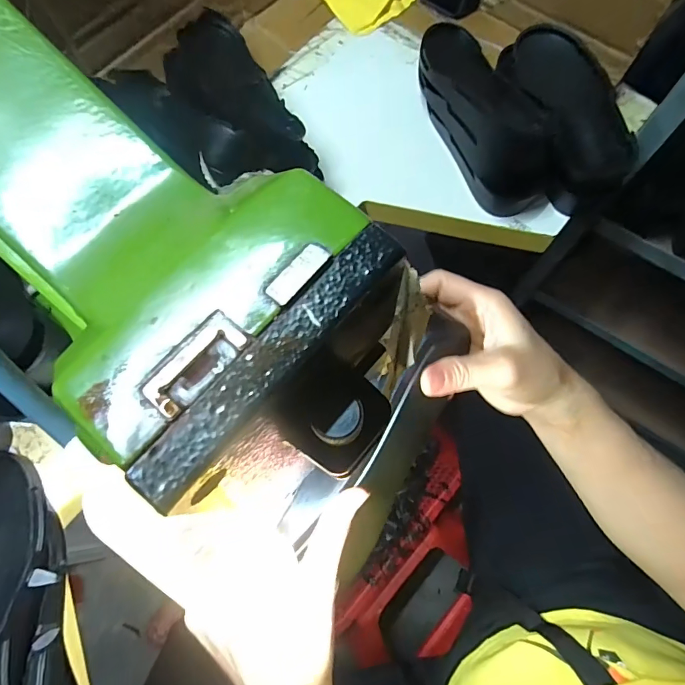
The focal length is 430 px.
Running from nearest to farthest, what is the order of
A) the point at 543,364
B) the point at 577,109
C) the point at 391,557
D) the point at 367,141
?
the point at 543,364 < the point at 577,109 < the point at 367,141 < the point at 391,557

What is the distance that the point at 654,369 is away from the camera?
876mm

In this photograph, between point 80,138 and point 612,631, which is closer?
point 80,138

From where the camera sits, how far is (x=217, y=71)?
19.95 inches

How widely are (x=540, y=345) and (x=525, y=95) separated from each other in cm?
37.9

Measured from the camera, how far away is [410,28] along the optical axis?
0.623 m

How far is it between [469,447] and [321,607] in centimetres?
39.6

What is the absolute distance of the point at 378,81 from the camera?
0.587m

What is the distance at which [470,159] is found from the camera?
0.486 metres

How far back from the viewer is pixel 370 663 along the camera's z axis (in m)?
0.821

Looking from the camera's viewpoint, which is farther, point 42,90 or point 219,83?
point 219,83

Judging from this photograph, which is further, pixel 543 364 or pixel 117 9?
pixel 117 9

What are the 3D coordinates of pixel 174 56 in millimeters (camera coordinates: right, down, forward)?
(-207, -353, 528)

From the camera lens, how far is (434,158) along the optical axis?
1.806 feet

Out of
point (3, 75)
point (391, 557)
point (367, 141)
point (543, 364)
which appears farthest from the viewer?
point (391, 557)

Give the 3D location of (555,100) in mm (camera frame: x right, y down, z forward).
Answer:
(248, -282, 498)

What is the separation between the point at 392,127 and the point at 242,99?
20.1 centimetres

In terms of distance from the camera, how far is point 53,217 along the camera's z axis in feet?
0.413

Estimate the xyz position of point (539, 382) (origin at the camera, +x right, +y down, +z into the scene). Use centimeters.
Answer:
(12.6, 2.6, 27.5)

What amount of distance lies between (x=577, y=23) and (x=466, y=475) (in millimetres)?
604

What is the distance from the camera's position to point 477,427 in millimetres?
585

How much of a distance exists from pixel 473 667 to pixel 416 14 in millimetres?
829

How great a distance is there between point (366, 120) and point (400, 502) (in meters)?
0.767
